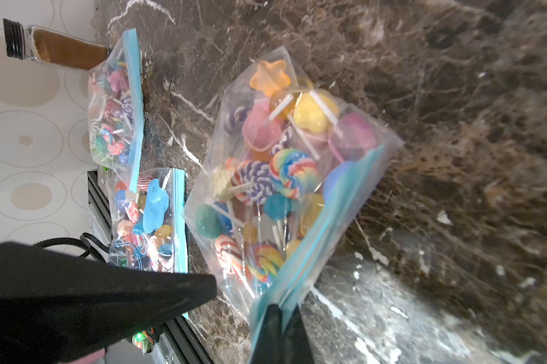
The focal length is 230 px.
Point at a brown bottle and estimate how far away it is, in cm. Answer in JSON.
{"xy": [56, 48], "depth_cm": 31.4}
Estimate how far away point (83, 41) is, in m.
0.338
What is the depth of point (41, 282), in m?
0.081
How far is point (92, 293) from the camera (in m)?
0.085
